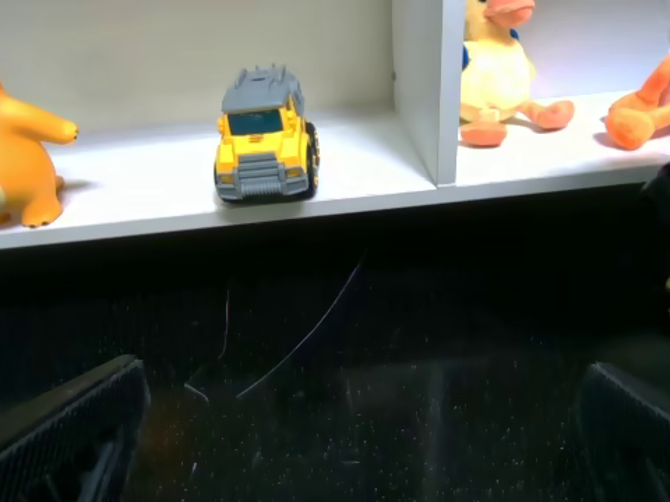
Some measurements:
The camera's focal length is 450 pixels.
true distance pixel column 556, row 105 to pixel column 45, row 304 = 44.5 centimetres
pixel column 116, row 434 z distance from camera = 8.9 centimetres
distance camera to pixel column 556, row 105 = 33.7 centimetres
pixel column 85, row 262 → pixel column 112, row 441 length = 39.7 centimetres
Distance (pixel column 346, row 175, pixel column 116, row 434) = 25.6 centimetres
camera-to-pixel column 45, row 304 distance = 38.5 centimetres
